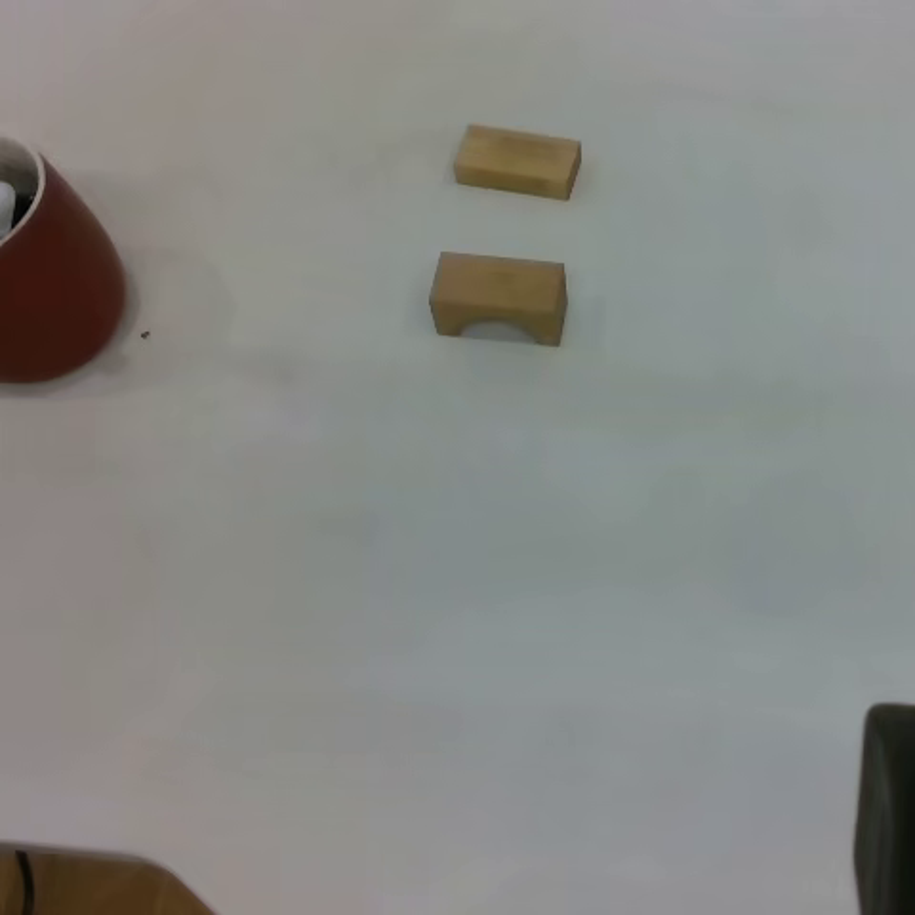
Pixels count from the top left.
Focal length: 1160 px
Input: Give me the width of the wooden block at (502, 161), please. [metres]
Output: 0.032 m
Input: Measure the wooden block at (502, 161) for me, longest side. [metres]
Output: 0.062 m
